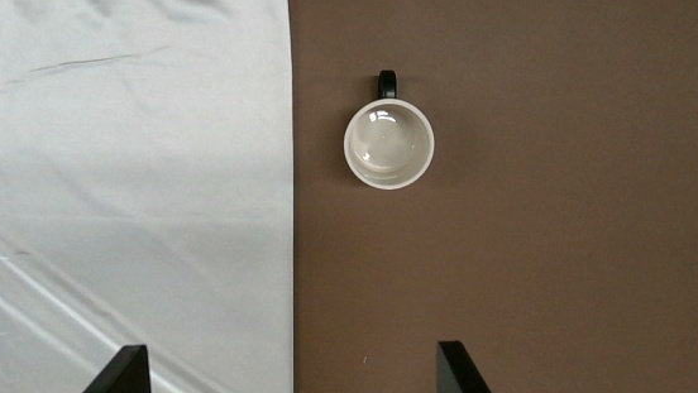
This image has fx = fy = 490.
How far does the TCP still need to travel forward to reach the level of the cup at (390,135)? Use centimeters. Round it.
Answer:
Estimated 44 centimeters.
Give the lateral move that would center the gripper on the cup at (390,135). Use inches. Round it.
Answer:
It comes to 4 inches right.
